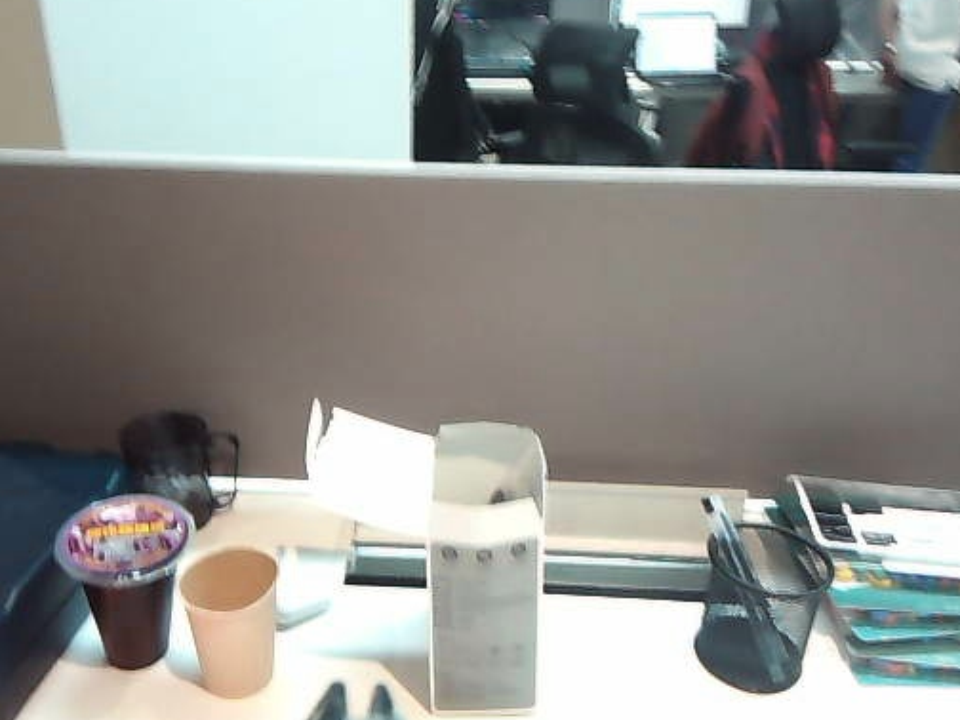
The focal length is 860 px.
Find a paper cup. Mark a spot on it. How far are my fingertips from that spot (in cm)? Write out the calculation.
Where the fingertips would meet: at (356, 716), depth ~ 9.5 cm
Paper cup: at (227, 591), depth ~ 66.3 cm
Forward = object depth - fingertip depth = 66.3 - 9.5 = 56.8 cm
Right of the fingertips ~ -15.4 cm
Down from the fingertips ~ 13.2 cm
Distance = sqrt(forward**2 + right**2 + down**2) = sqrt(56.8**2 + (-15.4)**2 + 13.2**2) = 60.3 cm
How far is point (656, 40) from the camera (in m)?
3.679
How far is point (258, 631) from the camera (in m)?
0.628
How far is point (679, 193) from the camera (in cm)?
70.8
